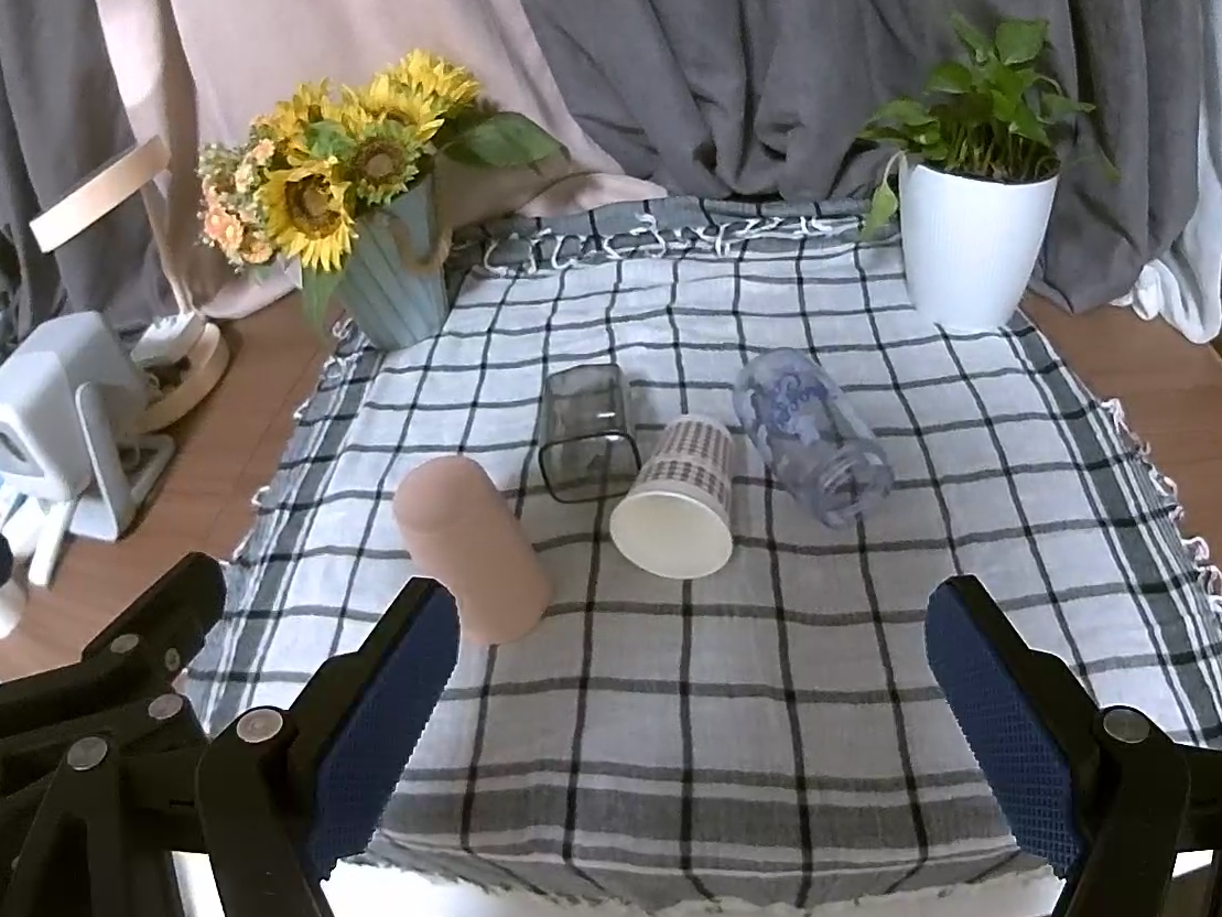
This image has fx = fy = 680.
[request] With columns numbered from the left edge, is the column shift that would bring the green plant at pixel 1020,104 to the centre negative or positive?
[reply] negative
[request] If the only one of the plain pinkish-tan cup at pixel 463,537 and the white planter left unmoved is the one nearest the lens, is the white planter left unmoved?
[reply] no
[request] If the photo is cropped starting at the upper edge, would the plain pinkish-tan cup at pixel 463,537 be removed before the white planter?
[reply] no
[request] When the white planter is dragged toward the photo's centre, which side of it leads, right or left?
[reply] left
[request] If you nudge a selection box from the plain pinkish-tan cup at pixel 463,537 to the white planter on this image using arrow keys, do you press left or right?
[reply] right
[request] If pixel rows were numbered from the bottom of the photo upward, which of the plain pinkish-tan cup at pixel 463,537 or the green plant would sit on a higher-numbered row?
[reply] the green plant
